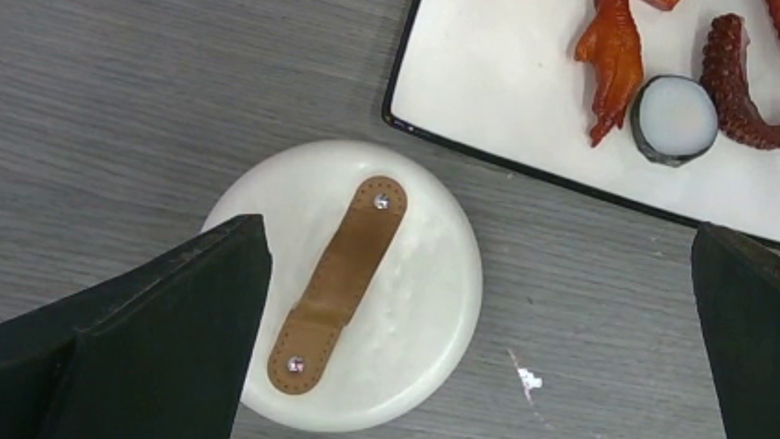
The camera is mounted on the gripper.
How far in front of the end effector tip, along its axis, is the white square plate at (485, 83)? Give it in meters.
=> 0.12
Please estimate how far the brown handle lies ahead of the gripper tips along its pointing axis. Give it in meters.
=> 0.04
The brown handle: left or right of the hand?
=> left
